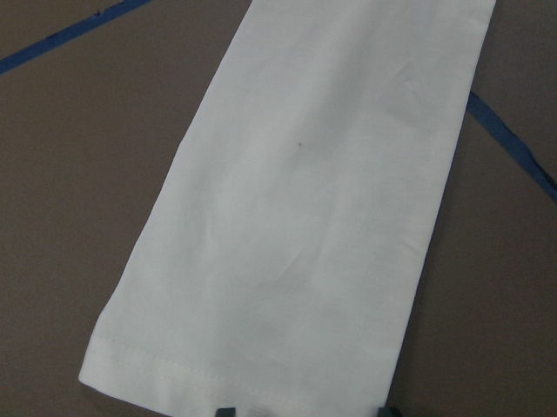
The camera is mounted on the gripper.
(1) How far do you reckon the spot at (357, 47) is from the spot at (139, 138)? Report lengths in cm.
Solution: 12.0
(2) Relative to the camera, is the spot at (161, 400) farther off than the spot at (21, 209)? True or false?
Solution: False.
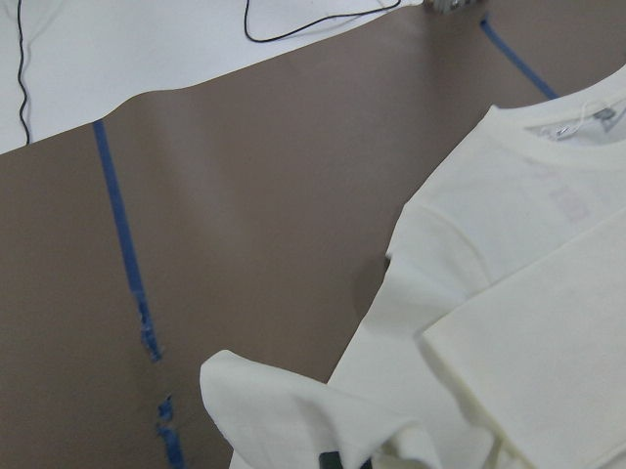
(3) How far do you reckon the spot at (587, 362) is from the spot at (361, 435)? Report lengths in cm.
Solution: 21.3
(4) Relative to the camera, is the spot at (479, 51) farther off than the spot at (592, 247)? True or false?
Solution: True.
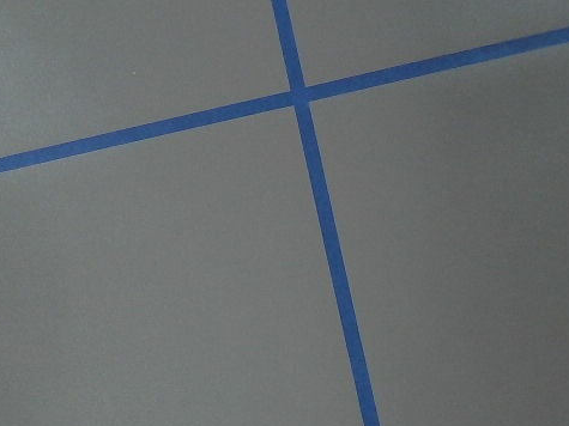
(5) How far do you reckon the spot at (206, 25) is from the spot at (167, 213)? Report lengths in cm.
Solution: 13.1
